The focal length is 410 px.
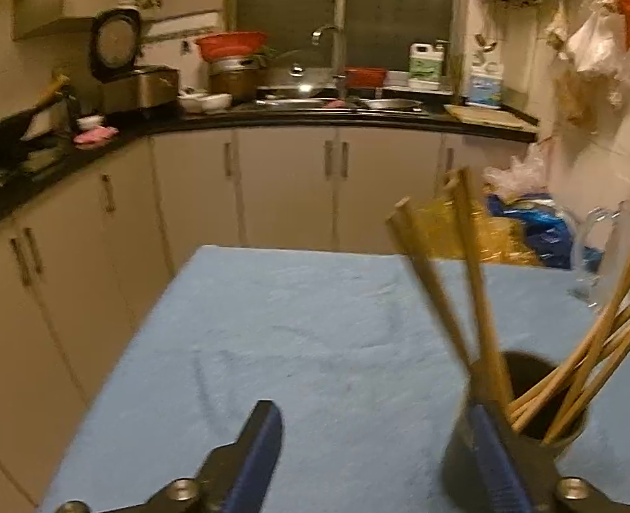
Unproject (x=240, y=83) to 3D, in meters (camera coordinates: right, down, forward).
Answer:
(-0.334, -0.737, 1.614)

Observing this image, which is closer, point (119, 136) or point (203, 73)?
point (119, 136)

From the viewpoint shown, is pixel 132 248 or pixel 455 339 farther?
pixel 132 248

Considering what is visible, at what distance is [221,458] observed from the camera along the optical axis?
85 millimetres

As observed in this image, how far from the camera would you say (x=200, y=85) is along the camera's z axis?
180.0 centimetres

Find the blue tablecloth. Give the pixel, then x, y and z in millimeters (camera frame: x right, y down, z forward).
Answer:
(316, 339), at (1, 84, 408)

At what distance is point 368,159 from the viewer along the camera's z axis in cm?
137.9

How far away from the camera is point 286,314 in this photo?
1.470 feet

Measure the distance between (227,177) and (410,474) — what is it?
1356 mm

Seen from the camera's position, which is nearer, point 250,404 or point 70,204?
point 250,404

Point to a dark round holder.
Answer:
[515,432]

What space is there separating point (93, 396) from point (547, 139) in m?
1.676

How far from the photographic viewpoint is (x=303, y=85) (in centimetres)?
181.4

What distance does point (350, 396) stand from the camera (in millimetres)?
339

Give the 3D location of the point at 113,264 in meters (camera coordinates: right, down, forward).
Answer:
(-0.685, 0.009, 1.257)

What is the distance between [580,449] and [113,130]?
1.496 m

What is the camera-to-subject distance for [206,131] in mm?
1400

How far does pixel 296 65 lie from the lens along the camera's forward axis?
69.90 inches

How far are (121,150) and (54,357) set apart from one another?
2.286 feet
